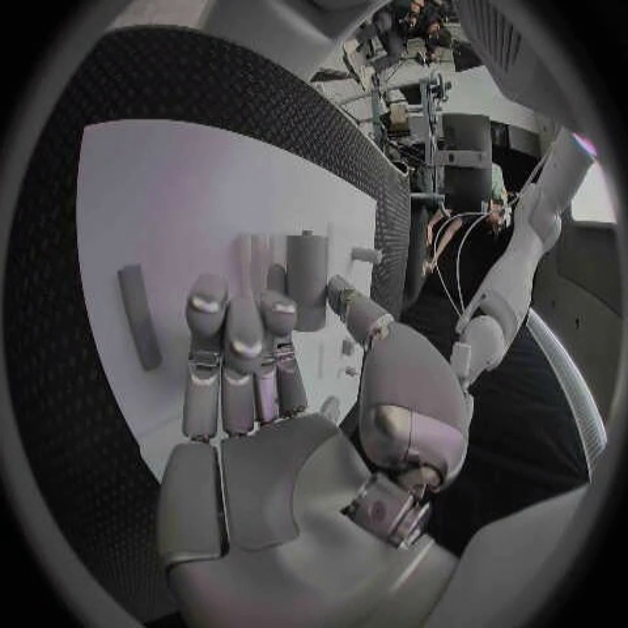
Under 10 centimetres from the camera, the surface at (x=327, y=223)? Answer yes or no.
No
Of the surface at (x=312, y=190) and the surface at (x=153, y=318), which one is farther from the camera?
The surface at (x=312, y=190)
Out of the surface at (x=281, y=216) and the surface at (x=398, y=224), which is closer in?
The surface at (x=281, y=216)
Is the surface at (x=217, y=156) at a shallower depth than the surface at (x=424, y=219)? Answer yes or no.
Yes
The surface at (x=312, y=190) is how far from the surface at (x=424, y=219)?
Approximately 131.0 centimetres
What's the straight distance from the surface at (x=153, y=318) over to the surface at (x=281, y=216)?
Approximately 12.5 centimetres
